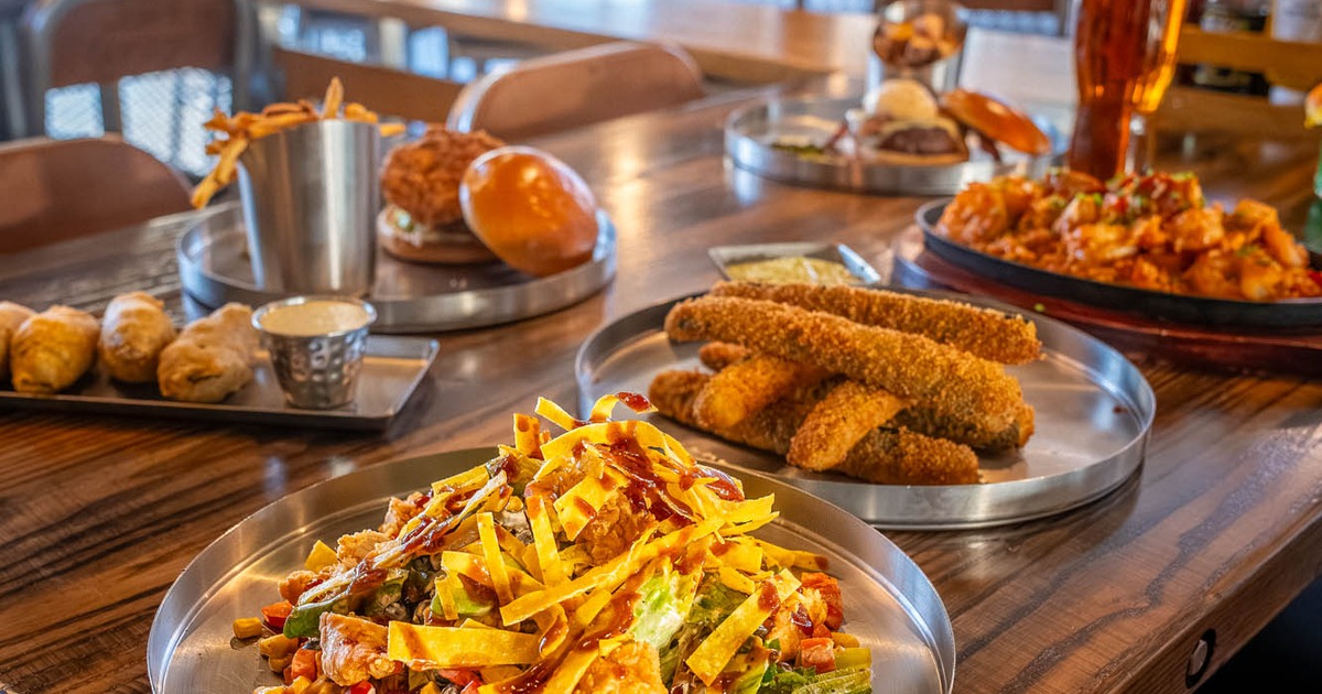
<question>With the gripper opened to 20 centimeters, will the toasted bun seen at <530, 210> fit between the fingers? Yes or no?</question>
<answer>Yes</answer>
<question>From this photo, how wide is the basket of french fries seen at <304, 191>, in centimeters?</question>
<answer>Around 10.6 centimeters</answer>
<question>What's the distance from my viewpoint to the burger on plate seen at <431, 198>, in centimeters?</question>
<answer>Around 117.2 centimeters</answer>
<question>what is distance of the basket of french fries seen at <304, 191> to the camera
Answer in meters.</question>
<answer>Around 1.073 meters</answer>
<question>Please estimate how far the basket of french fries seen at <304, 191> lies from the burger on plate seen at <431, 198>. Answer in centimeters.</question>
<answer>Around 11.4 centimeters</answer>
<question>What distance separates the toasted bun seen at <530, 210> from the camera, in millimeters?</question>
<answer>Around 1129 millimeters</answer>
